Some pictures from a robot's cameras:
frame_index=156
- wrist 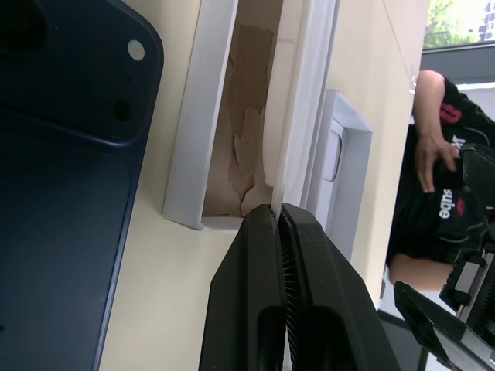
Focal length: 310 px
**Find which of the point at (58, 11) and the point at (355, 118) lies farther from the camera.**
The point at (355, 118)

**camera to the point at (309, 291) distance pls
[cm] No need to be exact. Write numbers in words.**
Six centimetres

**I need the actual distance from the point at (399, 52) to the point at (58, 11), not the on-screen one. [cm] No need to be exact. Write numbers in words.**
Forty-two centimetres

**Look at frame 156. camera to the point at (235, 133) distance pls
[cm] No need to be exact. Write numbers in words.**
Fifteen centimetres

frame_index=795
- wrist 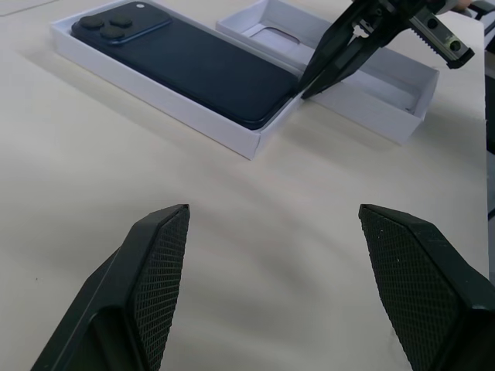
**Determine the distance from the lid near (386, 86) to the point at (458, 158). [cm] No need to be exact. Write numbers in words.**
Nine centimetres

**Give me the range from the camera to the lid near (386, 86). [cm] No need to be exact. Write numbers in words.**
Twenty-eight centimetres

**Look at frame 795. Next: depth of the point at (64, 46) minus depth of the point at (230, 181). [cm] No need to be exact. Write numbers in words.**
Three centimetres

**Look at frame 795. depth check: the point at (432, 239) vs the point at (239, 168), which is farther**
The point at (239, 168)

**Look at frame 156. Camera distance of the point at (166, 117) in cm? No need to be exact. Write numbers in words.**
Twelve centimetres

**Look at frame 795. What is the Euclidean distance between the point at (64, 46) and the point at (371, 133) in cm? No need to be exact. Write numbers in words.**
Twenty-three centimetres

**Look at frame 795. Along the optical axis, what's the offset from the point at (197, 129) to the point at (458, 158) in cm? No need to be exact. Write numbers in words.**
Four centimetres

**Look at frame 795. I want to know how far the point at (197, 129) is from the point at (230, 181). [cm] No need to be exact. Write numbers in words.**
Four centimetres

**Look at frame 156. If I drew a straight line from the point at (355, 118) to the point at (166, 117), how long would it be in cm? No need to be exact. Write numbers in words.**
Nineteen centimetres

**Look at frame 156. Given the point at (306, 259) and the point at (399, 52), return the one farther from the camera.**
The point at (399, 52)

